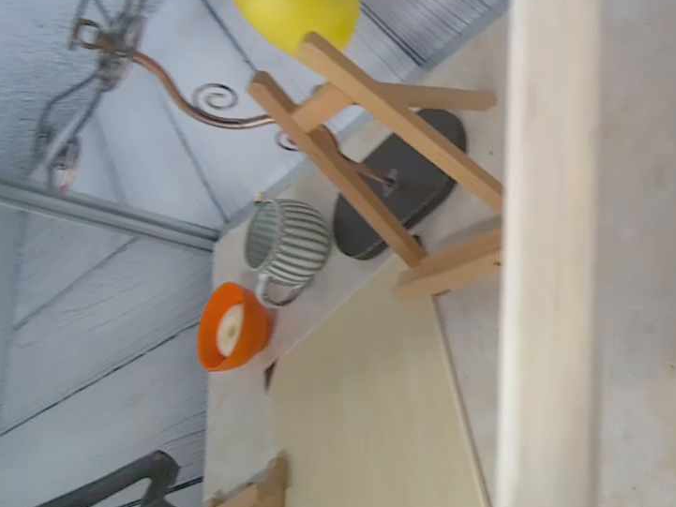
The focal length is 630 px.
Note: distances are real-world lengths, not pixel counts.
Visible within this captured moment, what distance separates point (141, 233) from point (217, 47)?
329 mm

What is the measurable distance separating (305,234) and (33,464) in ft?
1.36

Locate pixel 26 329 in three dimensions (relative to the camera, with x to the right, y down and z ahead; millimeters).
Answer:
(-365, 86, 963)

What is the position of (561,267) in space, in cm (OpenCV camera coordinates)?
(2.2, 0.1, 6.0)

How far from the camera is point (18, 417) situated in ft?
3.06

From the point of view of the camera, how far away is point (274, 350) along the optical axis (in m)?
0.90

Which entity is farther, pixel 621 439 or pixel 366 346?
pixel 366 346

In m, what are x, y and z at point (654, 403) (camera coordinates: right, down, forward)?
(0.240, 0.110, 0.442)

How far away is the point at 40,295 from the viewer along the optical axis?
980mm

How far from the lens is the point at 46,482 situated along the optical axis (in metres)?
0.93

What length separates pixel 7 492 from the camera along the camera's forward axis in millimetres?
908

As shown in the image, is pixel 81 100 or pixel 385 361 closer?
pixel 385 361

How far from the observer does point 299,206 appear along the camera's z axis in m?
0.82

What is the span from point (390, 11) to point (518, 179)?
736 mm

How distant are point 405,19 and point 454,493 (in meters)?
0.50

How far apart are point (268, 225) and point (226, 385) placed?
236 mm

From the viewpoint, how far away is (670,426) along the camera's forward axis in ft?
1.40

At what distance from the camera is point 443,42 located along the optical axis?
77.5 centimetres

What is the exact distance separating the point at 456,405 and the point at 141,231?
608 mm

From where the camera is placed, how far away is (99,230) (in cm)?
103.5

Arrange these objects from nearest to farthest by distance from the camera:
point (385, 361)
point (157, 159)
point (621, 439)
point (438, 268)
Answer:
point (621, 439) → point (438, 268) → point (385, 361) → point (157, 159)

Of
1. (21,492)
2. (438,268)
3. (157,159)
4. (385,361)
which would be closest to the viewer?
(438,268)

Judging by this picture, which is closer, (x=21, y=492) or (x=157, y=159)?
(x=21, y=492)
